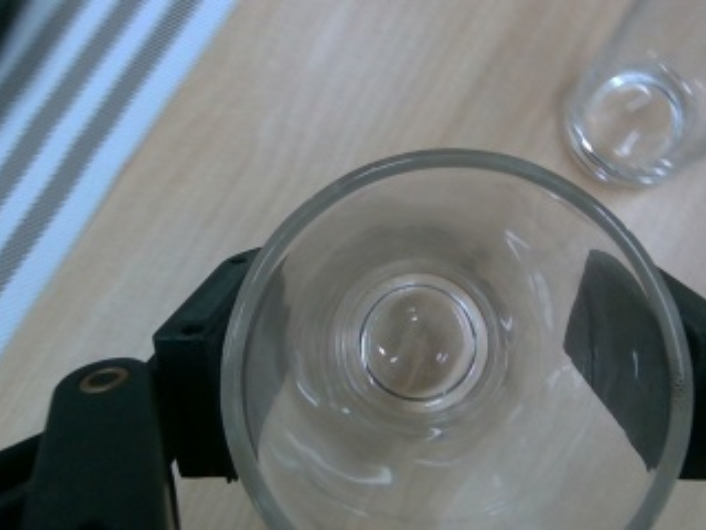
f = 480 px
Can you tell how far the point at <27, 142> is from the camera?
[A] 0.45 metres
[B] 0.94 metres
[C] 0.22 metres
C
Quick one: the point at <680, 385> nearer the lens than the point at <173, 288>?
[A] No
[B] Yes
B
What's the camera-distance offset of the point at <349, 129> beyond the point at <109, 405>?
[A] 0.08 metres
[B] 0.14 metres
B
